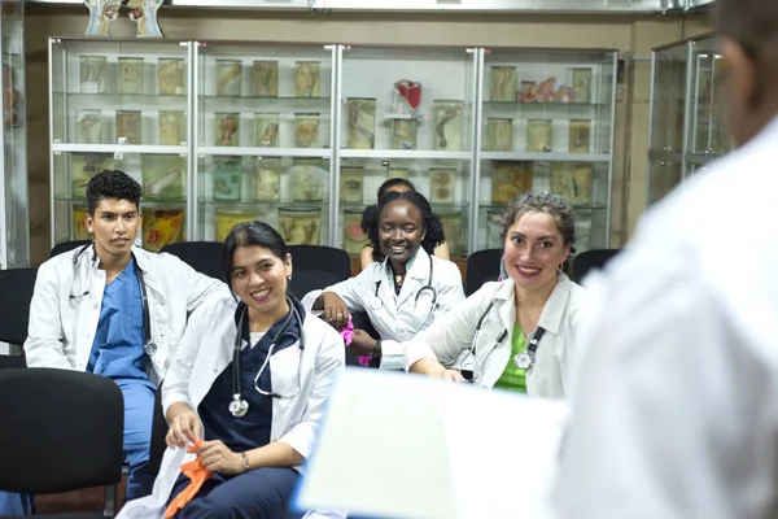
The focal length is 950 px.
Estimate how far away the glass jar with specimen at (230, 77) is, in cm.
643.4
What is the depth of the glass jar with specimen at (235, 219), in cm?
653.5
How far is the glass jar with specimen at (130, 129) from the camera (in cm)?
644.9
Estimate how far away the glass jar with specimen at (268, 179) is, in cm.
654.3
